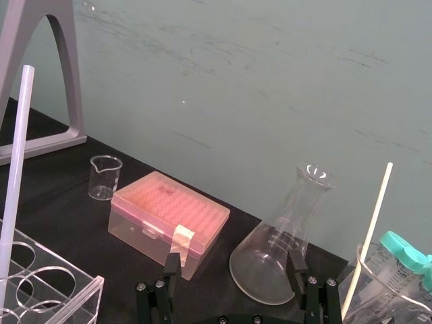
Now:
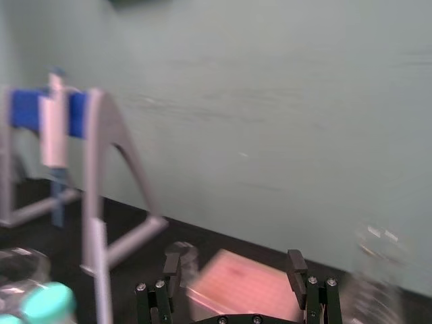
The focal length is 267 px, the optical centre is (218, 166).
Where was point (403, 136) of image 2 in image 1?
[327, 121]
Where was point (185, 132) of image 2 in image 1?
[126, 59]
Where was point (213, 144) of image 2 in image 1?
[154, 82]
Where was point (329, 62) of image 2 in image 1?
[290, 34]
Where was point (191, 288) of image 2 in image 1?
[116, 194]
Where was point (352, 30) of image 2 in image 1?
[318, 10]
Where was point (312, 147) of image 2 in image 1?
[251, 111]
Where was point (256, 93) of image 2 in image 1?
[215, 41]
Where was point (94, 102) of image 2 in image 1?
out of view
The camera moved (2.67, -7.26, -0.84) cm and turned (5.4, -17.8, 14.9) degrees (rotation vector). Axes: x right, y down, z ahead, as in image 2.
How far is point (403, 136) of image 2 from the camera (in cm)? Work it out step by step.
In image 1: (327, 121)
Lens distortion: small
With the camera's turn undone = (327, 121) rotated by (-5.4, 17.8, -14.9) degrees = (421, 97)
Disparity in y = 97 - 136 = -39 px
Pixels from centre = 97 - 166 = -69 px
Depth = (focal length × move down - pixels from centre × move ahead) / disparity = (267 × (-7.26) - (-69) × (-0.84)) / (-39) = (-1938.42 - 57.96) / (-39) = -1996.38 / (-39) = 51.2 cm
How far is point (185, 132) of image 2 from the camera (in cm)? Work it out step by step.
In image 1: (126, 59)
Lens distortion: small
With the camera's turn undone = (126, 59) rotated by (-5.4, 17.8, -14.9) degrees = (194, 107)
Disparity in y = 107 - 132 = -25 px
Pixels from centre = 107 - 166 = -59 px
Depth = (focal length × move down - pixels from centre × move ahead) / disparity = (267 × (-7.26) - (-59) × (-0.84)) / (-25) = (-1938.42 - 49.56) / (-25) = -1987.98 / (-25) = 79.5 cm
